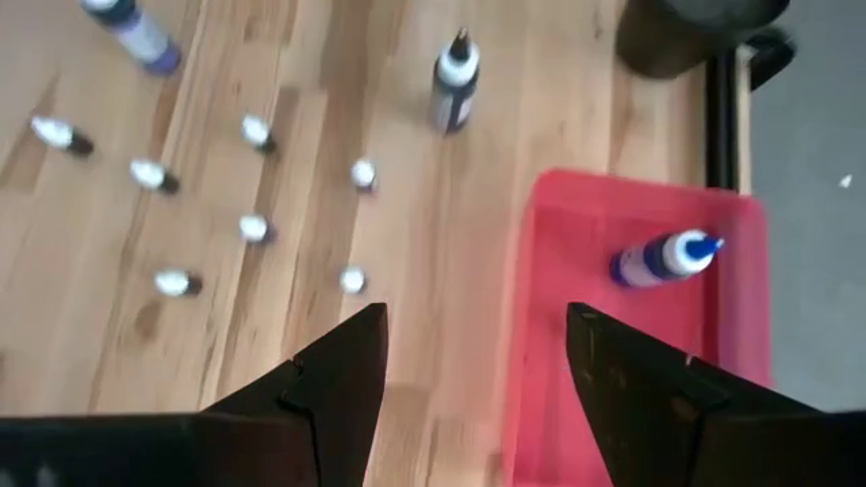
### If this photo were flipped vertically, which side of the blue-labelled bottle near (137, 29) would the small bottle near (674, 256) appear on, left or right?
right

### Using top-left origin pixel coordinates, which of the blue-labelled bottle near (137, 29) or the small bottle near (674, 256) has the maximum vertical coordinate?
the small bottle

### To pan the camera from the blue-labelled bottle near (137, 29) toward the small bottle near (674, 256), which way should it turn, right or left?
right

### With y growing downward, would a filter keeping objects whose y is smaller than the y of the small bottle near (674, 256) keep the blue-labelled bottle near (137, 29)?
yes

